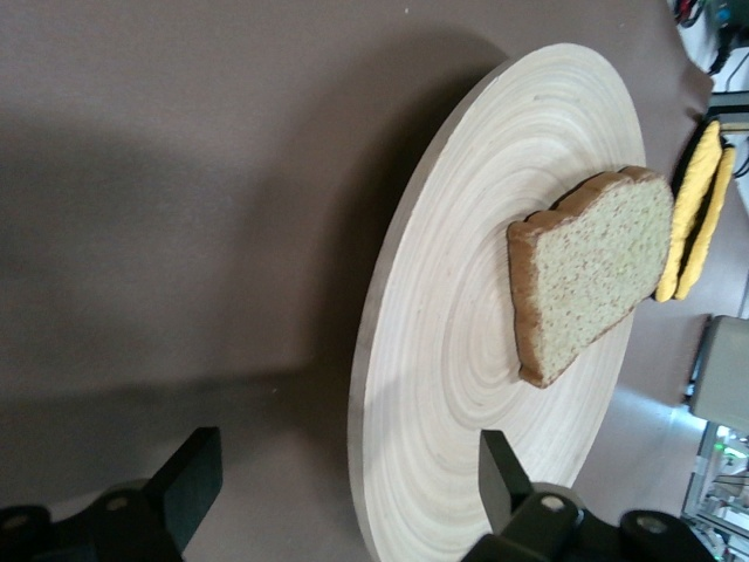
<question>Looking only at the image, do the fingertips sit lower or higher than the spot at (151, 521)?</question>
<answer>higher</answer>
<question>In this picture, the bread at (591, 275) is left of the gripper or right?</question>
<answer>right</answer>
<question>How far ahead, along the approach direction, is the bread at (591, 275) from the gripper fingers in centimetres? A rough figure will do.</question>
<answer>14</answer>
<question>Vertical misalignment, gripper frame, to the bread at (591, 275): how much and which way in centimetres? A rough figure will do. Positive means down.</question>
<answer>-6</answer>
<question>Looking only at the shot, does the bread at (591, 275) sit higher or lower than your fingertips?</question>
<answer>higher</answer>
